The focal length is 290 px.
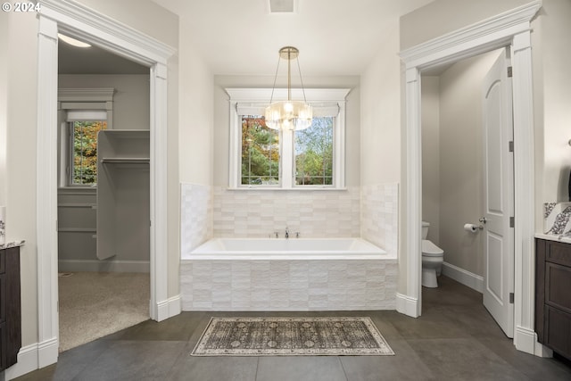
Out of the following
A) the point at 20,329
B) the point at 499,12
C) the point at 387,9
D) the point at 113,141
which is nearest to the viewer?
the point at 20,329

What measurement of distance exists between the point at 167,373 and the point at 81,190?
3.20m

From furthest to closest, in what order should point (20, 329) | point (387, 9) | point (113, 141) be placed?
point (113, 141), point (387, 9), point (20, 329)

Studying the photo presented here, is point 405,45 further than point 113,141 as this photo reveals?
No

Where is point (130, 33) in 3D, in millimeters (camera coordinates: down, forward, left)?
(-1254, 2281, 1237)

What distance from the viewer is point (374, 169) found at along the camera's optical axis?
3.34m

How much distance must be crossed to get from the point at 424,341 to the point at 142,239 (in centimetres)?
350

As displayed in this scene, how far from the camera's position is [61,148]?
3.95 meters

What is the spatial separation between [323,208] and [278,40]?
2114 mm

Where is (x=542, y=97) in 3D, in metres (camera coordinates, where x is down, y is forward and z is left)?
(-0.63, 1.95, -1.76)

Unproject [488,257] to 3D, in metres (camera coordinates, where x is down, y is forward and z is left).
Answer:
(0.62, 2.66, -1.89)

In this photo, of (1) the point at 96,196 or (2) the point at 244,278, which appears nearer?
(2) the point at 244,278

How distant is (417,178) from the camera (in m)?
2.57

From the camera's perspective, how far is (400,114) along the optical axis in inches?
105

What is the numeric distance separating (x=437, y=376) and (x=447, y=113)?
3283 mm

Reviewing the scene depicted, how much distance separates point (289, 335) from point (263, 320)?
13.6 inches

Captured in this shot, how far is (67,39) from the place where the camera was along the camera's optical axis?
9.29 ft

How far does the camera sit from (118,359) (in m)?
1.92

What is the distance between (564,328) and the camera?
1.80m

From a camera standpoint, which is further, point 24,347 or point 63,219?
point 63,219

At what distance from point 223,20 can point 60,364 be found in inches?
118

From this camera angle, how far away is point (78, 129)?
4062 millimetres

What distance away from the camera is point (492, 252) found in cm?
255
